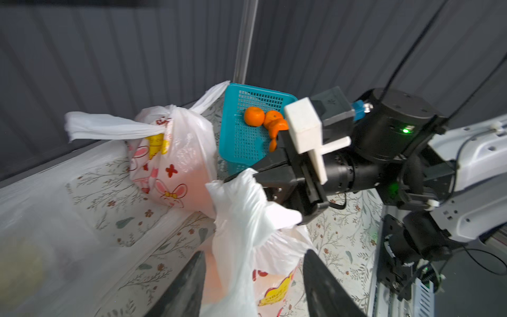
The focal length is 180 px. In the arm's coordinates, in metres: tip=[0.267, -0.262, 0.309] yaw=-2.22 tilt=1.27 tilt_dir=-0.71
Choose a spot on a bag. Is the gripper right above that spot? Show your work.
Bag: pixel (173, 150)
Spot straight below the gripper: below the picture
Error right in the picture ≈ -0.127 m
Error up in the picture ≈ 0.221 m
Picture right, in the arm's axes = (cos(yaw), sin(yaw)) = (cos(-2.22), sin(-2.22)) = (-0.605, -0.797)
Picture up, in the arm's axes = (-sin(yaw), cos(yaw)) = (0.797, -0.605)
Move = error right × picture right + error up × picture up = -0.127 × (-0.605, -0.797) + 0.221 × (0.797, -0.605) = (0.253, -0.032) m
Goal = tip + move = (0.267, -0.262) + (0.253, -0.032) = (0.520, -0.294) m
Length of the move = √(0.253² + (-0.032)²) = 0.255 m
Lined up (within 0.02 m)? 0.255 ≥ 0.02, so no
